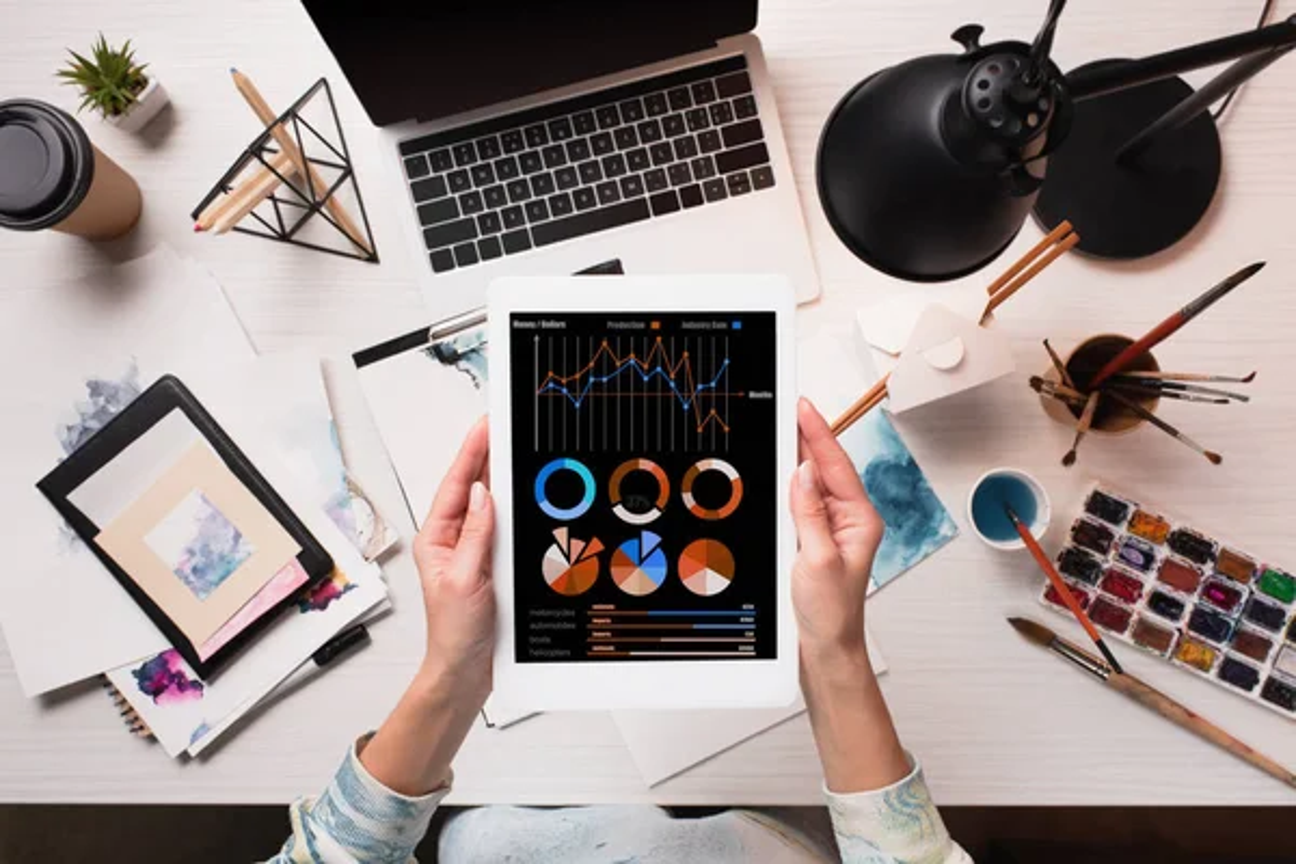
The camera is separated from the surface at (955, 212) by 58.1 cm.
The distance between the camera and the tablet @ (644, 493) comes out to 72.3 cm.
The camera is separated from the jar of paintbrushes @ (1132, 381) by 76.0 cm.
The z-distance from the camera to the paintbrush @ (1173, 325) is 70.0 cm.
